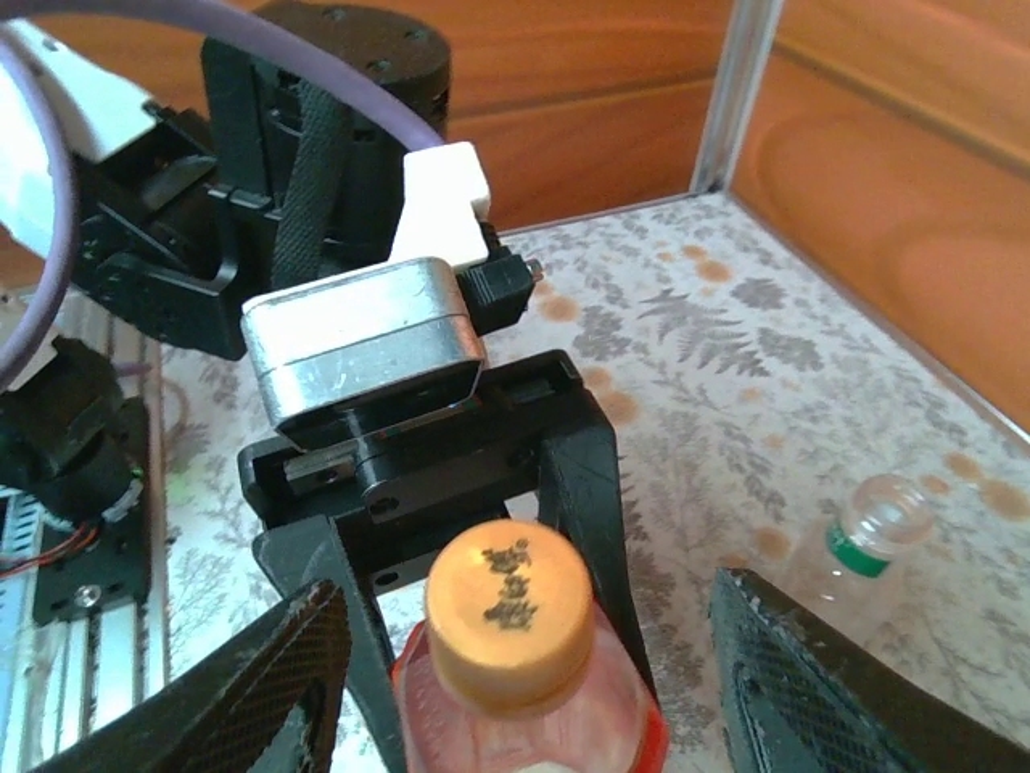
Sweeping the white bottle at (842,572) farther from the gold cap at (509,595): fingers go on which side of the white bottle at (842,572), right or left, in the camera view?
Answer:
left
If someone said the white bottle at (842,572) is nearer the camera than the gold cap at (509,595), would they be wrong or right?
Answer:
wrong
If the column index for the gold cap at (509,595) were accidentally copied from the white bottle at (842,572), would it be too large or too small, with columns numbered left to right?
Answer:
too large
